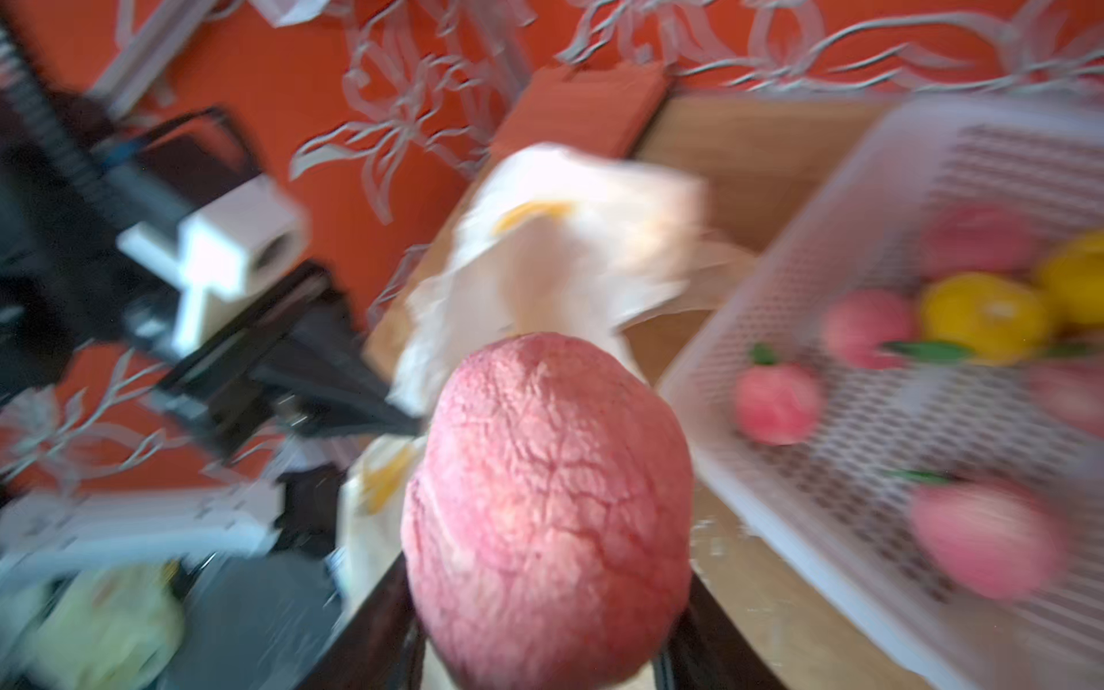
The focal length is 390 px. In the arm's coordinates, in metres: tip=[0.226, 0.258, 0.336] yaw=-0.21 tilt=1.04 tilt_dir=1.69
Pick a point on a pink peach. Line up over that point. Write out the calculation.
Pink peach: pixel (550, 507)
Spot straight below the gripper: (542, 556)
Gap right in the picture ~ 0.020 m
Gap up in the picture ~ 0.006 m
Picture right, in the arm's axes = (cos(yaw), sin(yaw)) = (cos(-0.21), sin(-0.21)) = (0.978, -0.208)
Picture up, in the arm's axes = (-sin(yaw), cos(yaw)) = (0.208, 0.978)
Move = gap right * picture right + gap up * picture up = 0.020 * (0.978, -0.208) + 0.006 * (0.208, 0.978) = (0.021, 0.002) m
New position = tip + move = (0.226, 0.258) + (0.021, 0.002) = (0.247, 0.260) m
Length of the move = sqrt(0.021**2 + 0.002**2) = 0.021 m
Lined up to begin with (within 0.02 m)? 0.021 >= 0.02, so no
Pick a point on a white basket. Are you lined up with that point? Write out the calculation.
White basket: pixel (884, 418)
Spot straight below the gripper: (542, 556)
Gap right in the picture ~ 0.148 m
Gap up in the picture ~ 0.100 m
Picture right, in the arm's axes = (cos(yaw), sin(yaw)) = (cos(-0.21), sin(-0.21)) = (0.978, -0.208)
Picture up, in the arm's axes = (-sin(yaw), cos(yaw)) = (0.208, 0.978)
Move = gap right * picture right + gap up * picture up = 0.148 * (0.978, -0.208) + 0.100 * (0.208, 0.978) = (0.166, 0.067) m
New position = tip + move = (0.226, 0.258) + (0.166, 0.067) = (0.392, 0.325) m
Length of the move = sqrt(0.166**2 + 0.067**2) = 0.179 m
Lined up (within 0.02 m)? 0.179 >= 0.02, so no
